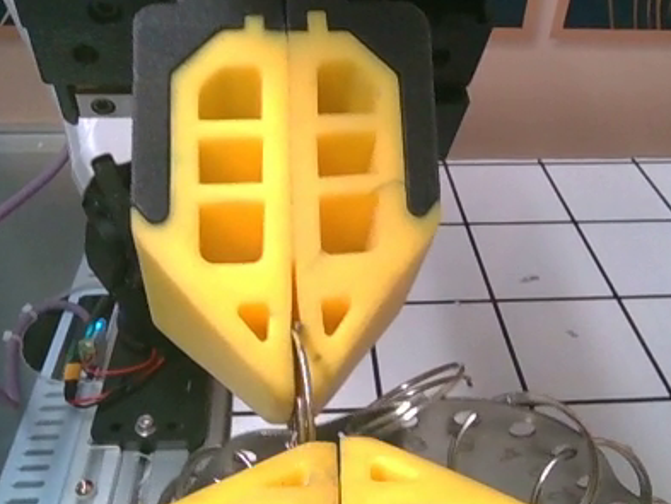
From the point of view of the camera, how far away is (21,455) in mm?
412

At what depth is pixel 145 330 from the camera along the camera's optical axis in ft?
1.464

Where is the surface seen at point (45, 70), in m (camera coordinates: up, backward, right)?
(0.039, -0.143, -0.063)

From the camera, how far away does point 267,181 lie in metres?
0.108

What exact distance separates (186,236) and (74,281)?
46.7 centimetres

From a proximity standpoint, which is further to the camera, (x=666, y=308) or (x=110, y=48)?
(x=666, y=308)

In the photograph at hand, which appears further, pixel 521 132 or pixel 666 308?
pixel 521 132

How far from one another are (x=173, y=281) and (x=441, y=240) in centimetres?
50.1

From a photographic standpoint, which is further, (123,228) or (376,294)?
(123,228)

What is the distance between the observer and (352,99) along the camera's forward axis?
120mm

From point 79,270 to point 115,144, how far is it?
188 mm

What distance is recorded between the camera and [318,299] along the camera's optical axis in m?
0.107

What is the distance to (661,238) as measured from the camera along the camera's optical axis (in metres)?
0.602

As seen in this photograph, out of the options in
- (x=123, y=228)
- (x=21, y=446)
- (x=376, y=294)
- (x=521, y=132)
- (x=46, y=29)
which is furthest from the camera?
(x=521, y=132)

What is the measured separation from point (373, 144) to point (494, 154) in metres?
0.675

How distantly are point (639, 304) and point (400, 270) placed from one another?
48.3 cm

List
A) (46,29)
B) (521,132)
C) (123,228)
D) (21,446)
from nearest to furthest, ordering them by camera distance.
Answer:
(46,29) < (123,228) < (21,446) < (521,132)

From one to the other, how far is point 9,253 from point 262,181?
51.4 centimetres

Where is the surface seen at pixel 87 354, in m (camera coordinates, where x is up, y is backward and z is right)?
(-0.070, -0.460, -0.169)

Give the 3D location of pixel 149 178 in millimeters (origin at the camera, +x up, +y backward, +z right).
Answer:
(12, -106, -29)

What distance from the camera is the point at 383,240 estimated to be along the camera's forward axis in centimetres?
11.0

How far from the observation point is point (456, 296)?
1.755 ft

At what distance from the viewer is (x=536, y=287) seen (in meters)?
0.546
